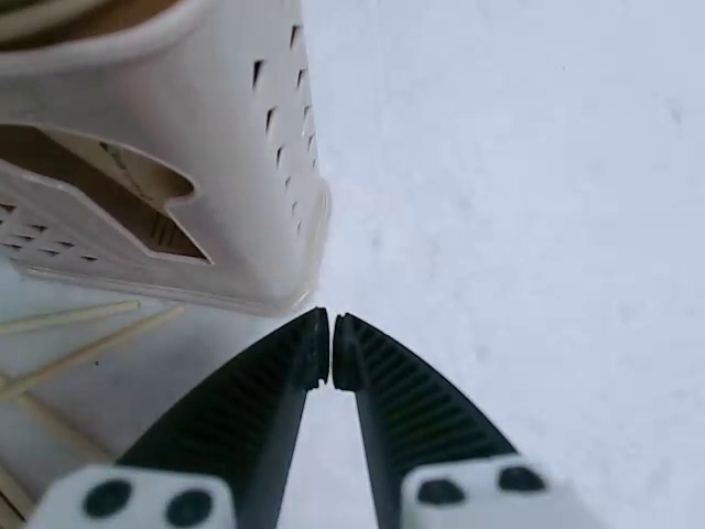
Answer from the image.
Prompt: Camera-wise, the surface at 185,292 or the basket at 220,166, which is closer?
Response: The closer one is the basket at 220,166.

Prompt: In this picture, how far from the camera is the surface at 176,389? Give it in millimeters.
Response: It's about 209 millimeters away.

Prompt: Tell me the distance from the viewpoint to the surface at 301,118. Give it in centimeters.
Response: I'd estimate 15.4 centimeters.

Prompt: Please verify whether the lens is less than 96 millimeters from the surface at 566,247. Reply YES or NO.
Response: NO.

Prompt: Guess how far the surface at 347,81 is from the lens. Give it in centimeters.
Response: It's 26.0 centimeters away.

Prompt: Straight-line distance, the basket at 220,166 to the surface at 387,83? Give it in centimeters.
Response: I get 17.3 centimeters.

